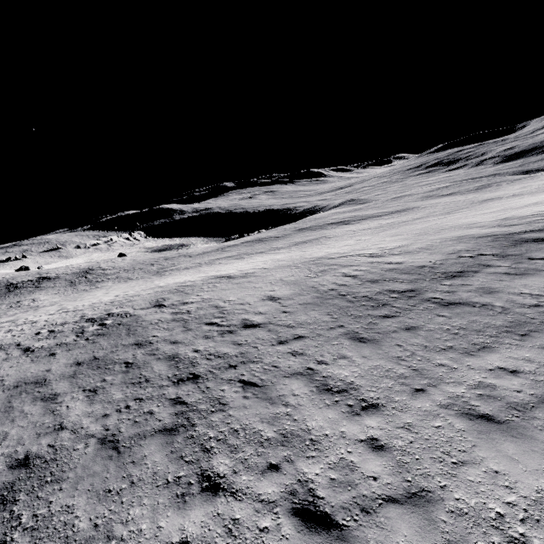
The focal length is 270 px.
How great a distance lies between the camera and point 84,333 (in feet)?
50.7

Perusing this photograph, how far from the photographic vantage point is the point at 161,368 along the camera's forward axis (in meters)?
10.4

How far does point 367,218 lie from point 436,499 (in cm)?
5295

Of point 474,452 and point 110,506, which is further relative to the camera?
point 110,506

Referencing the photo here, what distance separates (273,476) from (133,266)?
198ft

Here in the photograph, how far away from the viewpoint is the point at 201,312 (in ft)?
49.8

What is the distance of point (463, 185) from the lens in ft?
225

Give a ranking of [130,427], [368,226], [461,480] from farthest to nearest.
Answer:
[368,226]
[130,427]
[461,480]

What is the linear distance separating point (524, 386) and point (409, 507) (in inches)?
169

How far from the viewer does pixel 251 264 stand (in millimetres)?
29031

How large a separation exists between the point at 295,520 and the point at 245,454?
5.97ft

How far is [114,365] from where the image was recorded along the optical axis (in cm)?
1128

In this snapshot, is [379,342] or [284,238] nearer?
[379,342]

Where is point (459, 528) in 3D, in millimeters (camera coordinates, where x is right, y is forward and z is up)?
(2920, 4238, -3993)

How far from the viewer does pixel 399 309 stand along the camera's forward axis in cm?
1111

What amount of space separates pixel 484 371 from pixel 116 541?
912 cm

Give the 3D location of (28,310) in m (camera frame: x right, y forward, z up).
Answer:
(-32.09, 35.84, -5.10)

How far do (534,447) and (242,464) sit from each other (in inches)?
227

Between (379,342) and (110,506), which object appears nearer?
(110,506)

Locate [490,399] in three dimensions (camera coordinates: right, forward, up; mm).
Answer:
(5079, 6336, -2960)

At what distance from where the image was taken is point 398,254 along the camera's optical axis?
60.4ft

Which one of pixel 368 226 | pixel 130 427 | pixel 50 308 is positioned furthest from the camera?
pixel 368 226

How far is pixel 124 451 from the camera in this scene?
7047 mm
